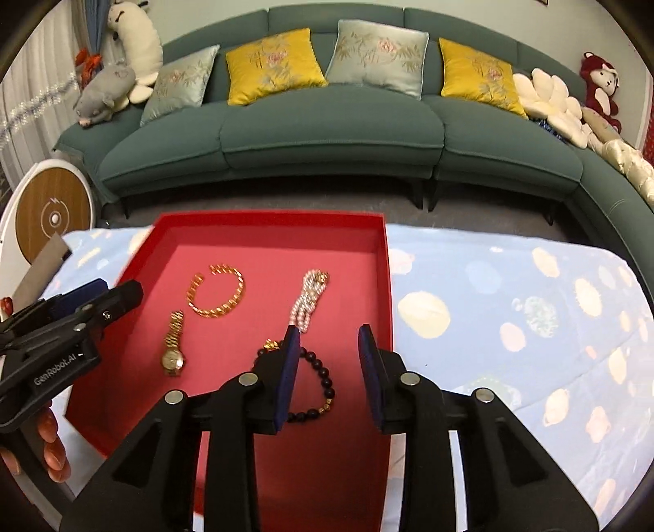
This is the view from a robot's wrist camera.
The depth of the spot at (x=133, y=271) is 192 millimetres.
The depth of the spot at (x=385, y=262) is 182 millimetres.
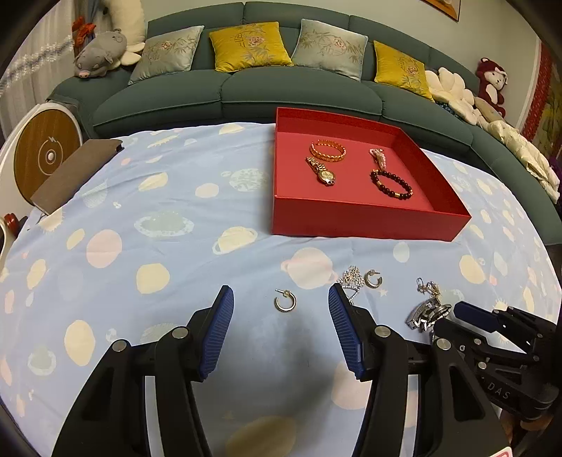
The depth of the spot at (x=367, y=356) is 67 millimetres.
The depth of the spot at (x=279, y=257) is 194 millimetres.
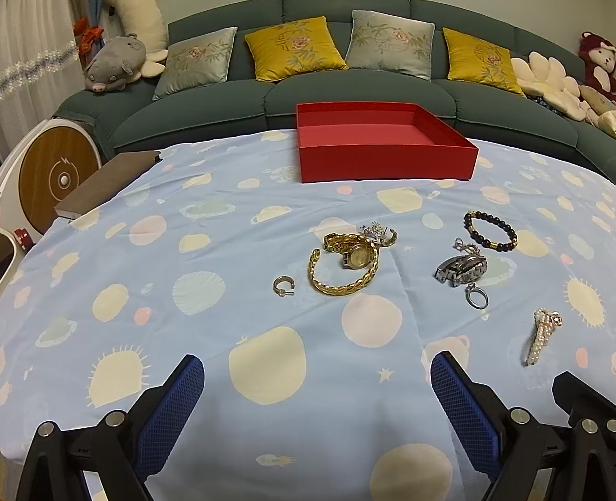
The depth of the spot at (x=359, y=343) is 186 millimetres.
The depth of the spot at (x=339, y=186) is 339 millimetres.
